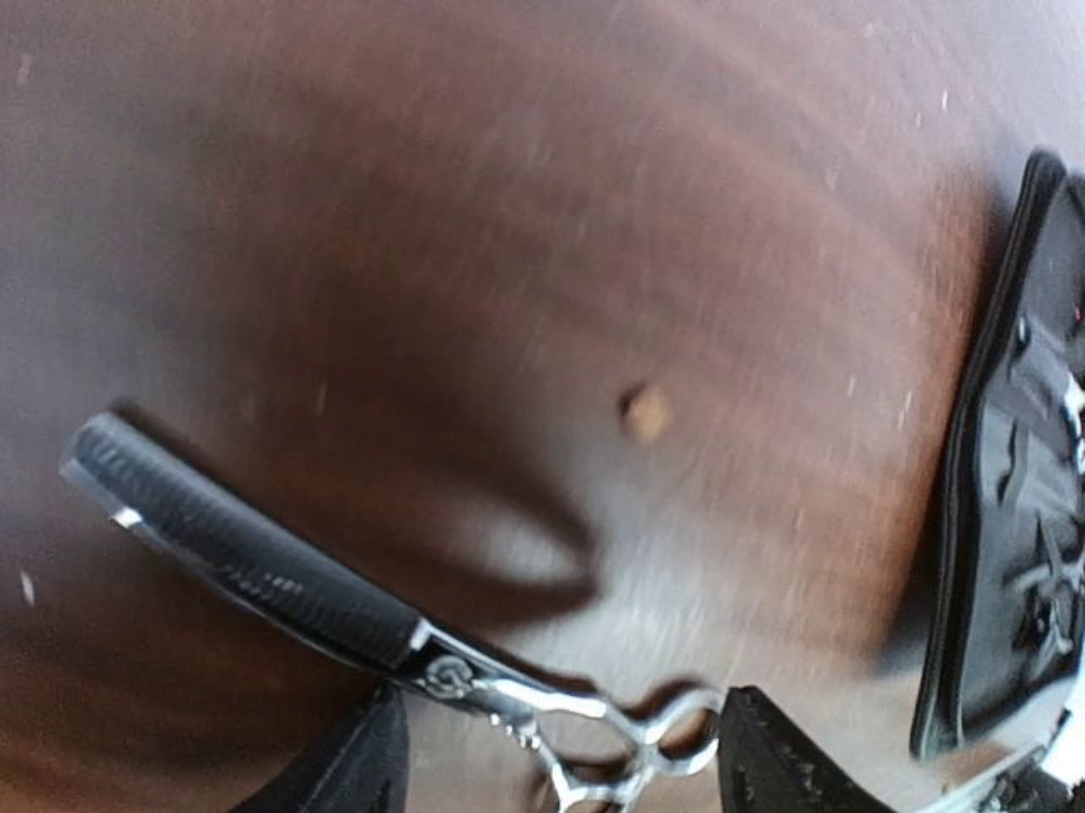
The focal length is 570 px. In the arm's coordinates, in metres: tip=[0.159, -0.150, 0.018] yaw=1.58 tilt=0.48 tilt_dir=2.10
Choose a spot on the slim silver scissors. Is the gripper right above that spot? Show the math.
Slim silver scissors: at (243, 554)
Spot straight below the gripper: (536, 681)
Gap right in the picture ≈ -0.049 m
Gap up in the picture ≈ 0.035 m
Picture right, in the arm's axes = (cos(yaw), sin(yaw)) = (cos(1.58), sin(1.58)) = (-0.009, 1.000)
Picture up, in the arm's axes = (-sin(yaw), cos(yaw)) = (-1.000, -0.009)
Move = gap right × picture right + gap up × picture up = -0.049 × (-0.009, 1.000) + 0.035 × (-1.000, -0.009) = (-0.035, -0.049) m
Target = tip + move = (0.159, -0.150) + (-0.035, -0.049) = (0.124, -0.199) m
Length of the move = √((-0.035)² + (-0.049)²) = 0.060 m
Lined up (within 0.02 m)? 0.060 ≥ 0.02, so no
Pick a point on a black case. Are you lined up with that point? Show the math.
Black case: at (1004, 639)
Spot straight below the gripper: (536, 681)
Gap right in the picture ≈ 0.180 m
Gap up in the picture ≈ -0.043 m, after correcting for the viewing angle (in raw pixels, the point is above the landing spot)
Picture right, in the arm's axes = (cos(yaw), sin(yaw)) = (cos(1.58), sin(1.58)) = (-0.009, 1.000)
Picture up, in the arm's axes = (-sin(yaw), cos(yaw)) = (-1.000, -0.009)
Move = gap right × picture right + gap up × picture up = 0.180 × (-0.009, 1.000) + (-0.043) × (-1.000, -0.009) = (0.041, 0.180) m
Target = tip + move = (0.159, -0.150) + (0.041, 0.180) = (0.200, 0.030) m
Length of the move = √(0.041² + 0.180²) = 0.185 m
Lined up (within 0.02 m)? 0.185 ≥ 0.02, so no
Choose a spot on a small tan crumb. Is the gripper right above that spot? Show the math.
Small tan crumb: at (646, 407)
Spot straight below the gripper: (536, 681)
Gap right in the picture ≈ 0.022 m
Gap up in the picture ≈ 0.053 m
Picture right, in the arm's axes = (cos(yaw), sin(yaw)) = (cos(1.58), sin(1.58)) = (-0.009, 1.000)
Picture up, in the arm's axes = (-sin(yaw), cos(yaw)) = (-1.000, -0.009)
Move = gap right × picture right + gap up × picture up = 0.022 × (-0.009, 1.000) + 0.053 × (-1.000, -0.009) = (-0.053, 0.022) m
Target = tip + move = (0.159, -0.150) + (-0.053, 0.022) = (0.106, -0.128) m
Length of the move = √((-0.053)² + 0.022²) = 0.057 m
Lined up (within 0.02 m)? 0.057 ≥ 0.02, so no
